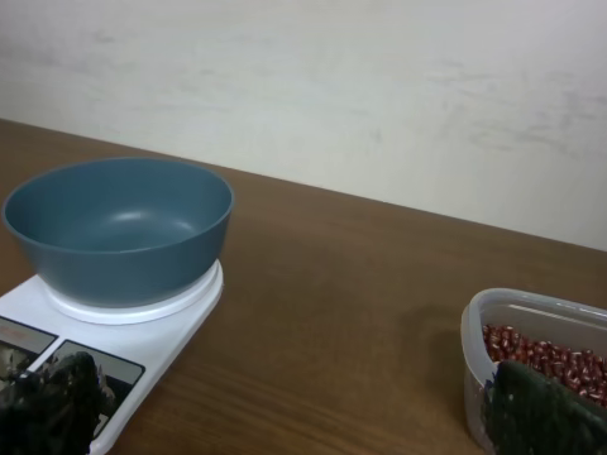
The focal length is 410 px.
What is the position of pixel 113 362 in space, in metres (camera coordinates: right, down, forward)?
(-0.132, 0.094, 0.282)

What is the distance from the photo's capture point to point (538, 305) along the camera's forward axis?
311 millimetres

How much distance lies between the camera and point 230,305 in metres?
0.38

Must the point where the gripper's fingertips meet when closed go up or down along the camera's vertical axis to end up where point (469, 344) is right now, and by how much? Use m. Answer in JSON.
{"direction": "down", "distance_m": 0.042}

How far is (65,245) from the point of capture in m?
0.35

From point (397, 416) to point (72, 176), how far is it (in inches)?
13.18

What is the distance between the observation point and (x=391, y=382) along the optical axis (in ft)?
1.06

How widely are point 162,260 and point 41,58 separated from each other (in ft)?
2.09

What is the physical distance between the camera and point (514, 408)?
0.284ft

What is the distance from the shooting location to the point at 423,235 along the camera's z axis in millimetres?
548

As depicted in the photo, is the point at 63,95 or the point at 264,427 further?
the point at 63,95

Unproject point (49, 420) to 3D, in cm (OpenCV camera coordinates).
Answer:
(-4.8, 3.7, 7.7)

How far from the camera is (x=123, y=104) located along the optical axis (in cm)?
68.8

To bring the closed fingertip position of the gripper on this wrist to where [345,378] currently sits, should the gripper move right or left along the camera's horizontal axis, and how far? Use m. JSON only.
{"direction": "right", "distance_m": 0.034}

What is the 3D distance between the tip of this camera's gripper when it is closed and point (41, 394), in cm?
5.1

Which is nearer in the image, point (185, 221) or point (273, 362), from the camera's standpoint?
point (273, 362)

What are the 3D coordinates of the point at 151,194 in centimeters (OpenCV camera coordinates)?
(-14.9, -3.3, 39.8)

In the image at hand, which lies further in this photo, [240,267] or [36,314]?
[240,267]

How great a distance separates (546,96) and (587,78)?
0.04 metres

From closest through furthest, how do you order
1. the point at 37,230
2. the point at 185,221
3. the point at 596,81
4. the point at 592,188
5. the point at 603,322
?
the point at 603,322, the point at 37,230, the point at 185,221, the point at 596,81, the point at 592,188

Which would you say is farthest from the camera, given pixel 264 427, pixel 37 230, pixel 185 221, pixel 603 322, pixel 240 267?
pixel 240 267

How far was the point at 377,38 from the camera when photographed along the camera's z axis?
537 millimetres

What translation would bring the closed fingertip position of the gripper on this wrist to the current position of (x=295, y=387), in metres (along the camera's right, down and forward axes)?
(-0.005, 0.086, 0.213)

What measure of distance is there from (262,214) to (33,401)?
48.3cm

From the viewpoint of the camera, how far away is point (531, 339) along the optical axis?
0.32 metres

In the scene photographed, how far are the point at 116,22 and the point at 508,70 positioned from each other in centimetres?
57.2

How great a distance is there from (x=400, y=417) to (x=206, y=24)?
1.853 ft
